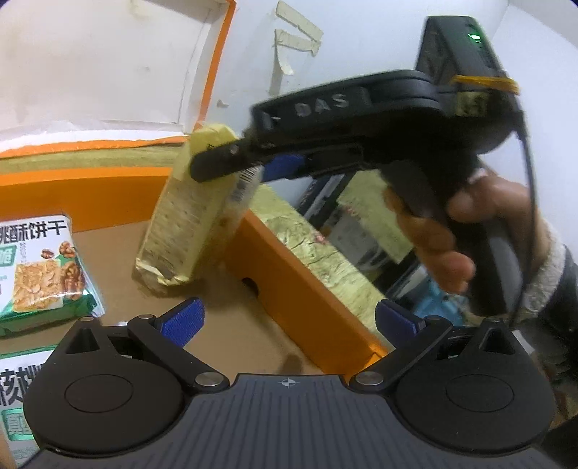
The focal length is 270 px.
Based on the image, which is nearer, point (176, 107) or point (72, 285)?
point (72, 285)

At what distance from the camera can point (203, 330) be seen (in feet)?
0.627

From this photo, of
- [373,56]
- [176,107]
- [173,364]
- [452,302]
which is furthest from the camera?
[452,302]

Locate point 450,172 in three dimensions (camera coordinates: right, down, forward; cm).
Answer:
(9.0, -3.7, 12.9)

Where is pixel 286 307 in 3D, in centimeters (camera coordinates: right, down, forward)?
(-0.3, 5.9, 22.5)

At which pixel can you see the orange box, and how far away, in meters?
(307, 288), 0.212 meters

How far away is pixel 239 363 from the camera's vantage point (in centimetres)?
18.4

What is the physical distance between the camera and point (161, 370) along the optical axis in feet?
0.201

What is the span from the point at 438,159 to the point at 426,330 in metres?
0.097

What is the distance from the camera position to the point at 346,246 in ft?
3.089

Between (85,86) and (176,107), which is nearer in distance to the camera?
(85,86)

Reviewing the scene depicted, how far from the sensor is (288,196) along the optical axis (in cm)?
96.1

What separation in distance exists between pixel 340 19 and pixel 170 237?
68.0cm

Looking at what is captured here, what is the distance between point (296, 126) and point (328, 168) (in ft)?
0.291

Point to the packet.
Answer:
(188,224)

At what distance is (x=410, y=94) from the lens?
3.68 inches

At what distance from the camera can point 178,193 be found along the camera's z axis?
0.552ft

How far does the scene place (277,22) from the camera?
0.437m

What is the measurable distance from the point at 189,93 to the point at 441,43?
0.423 m
